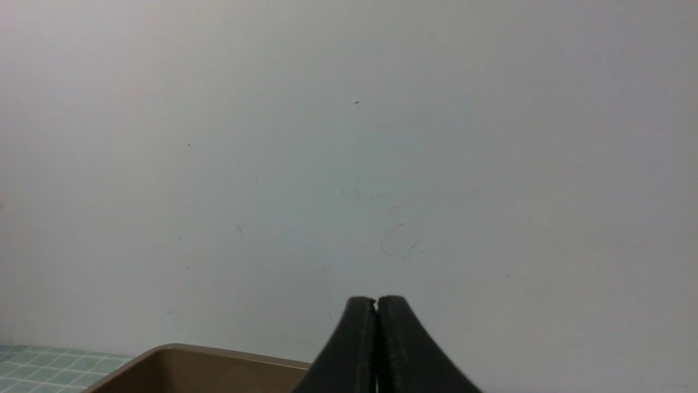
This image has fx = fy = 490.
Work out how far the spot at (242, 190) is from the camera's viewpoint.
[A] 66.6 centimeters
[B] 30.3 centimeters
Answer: A
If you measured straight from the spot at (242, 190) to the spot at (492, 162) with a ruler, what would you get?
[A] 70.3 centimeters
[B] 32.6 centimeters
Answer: B
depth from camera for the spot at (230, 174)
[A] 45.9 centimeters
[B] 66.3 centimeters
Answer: B
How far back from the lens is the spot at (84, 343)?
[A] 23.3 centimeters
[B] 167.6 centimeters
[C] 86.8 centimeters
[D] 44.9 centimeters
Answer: C
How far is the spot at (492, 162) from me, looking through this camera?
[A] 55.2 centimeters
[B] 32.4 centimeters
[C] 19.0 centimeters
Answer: A
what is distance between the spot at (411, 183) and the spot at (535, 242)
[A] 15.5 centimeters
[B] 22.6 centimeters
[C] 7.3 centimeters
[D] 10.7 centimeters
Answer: A
